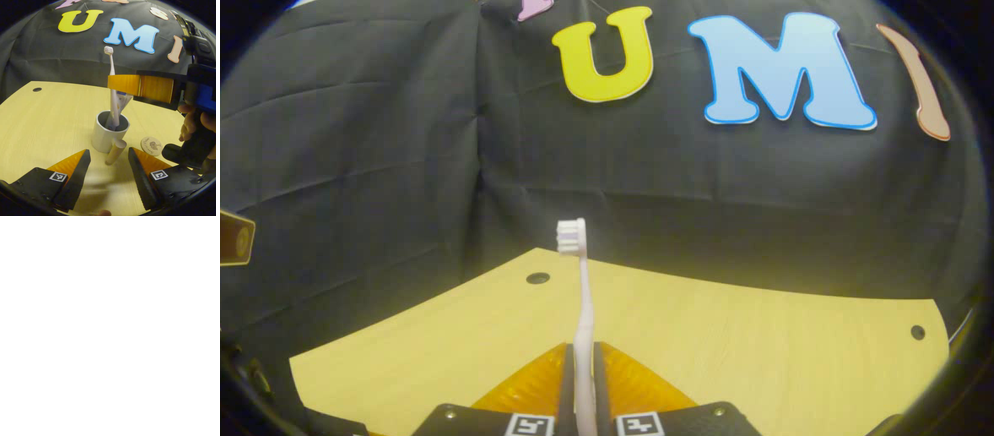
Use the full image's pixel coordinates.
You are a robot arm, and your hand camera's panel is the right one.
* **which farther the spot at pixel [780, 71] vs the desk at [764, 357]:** spot at pixel [780, 71]
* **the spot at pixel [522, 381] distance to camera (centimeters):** 9.3
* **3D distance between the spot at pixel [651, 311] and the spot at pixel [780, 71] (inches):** 22.6
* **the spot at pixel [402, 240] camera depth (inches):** 28.6
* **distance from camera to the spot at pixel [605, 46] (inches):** 23.3
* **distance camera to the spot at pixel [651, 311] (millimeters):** 447
